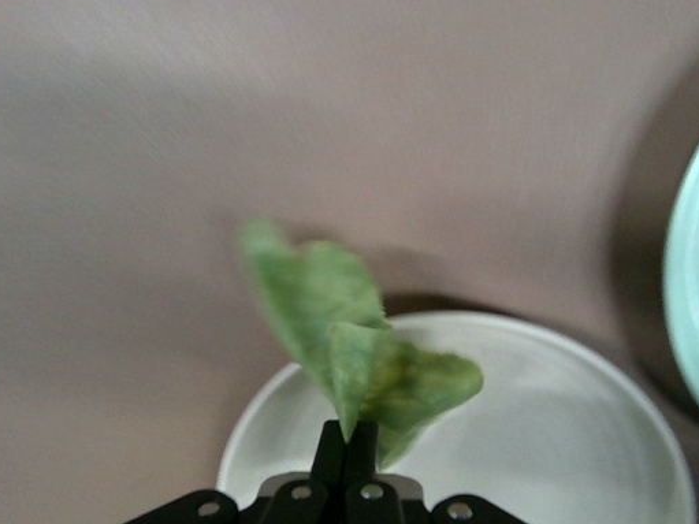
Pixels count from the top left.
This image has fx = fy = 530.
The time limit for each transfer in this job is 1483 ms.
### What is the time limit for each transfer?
The time limit for each transfer is 1483 ms.

### What is the direct line distance between the lettuce near (352, 345) and the beige plate near (557, 482) in m?
The direct distance between the lettuce near (352, 345) and the beige plate near (557, 482) works out to 0.132 m.

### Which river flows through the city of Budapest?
The Danube flows through Budapest.

### How do pixel (337, 253) and pixel (10, 17) compare, which is closer to the camera?
Measured from the camera, the closer of pixel (337, 253) and pixel (10, 17) is pixel (337, 253).

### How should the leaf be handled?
Hold it with a light grip and move it slowly, because a soft leaf can tear or bruise easily.

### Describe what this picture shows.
A black gripper holds a green, lettuce-like leaf over a white plate on a plain brownish-grey surface, with the edge of a turquoise dish at the right.

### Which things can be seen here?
A green leaf, a white plate, part of a pale turquoise dish and a black gripper are in view.

### Estimate the distance between the camera and pixel (302, 30). In m, please.
Along the camera's viewing axis, pixel (302, 30) is 0.203 m out.

### The beige plate near (557, 482) vs the lettuce near (352, 345), which is nearer the lens?
For the beige plate near (557, 482) versus the lettuce near (352, 345), closer to the camera is the lettuce.

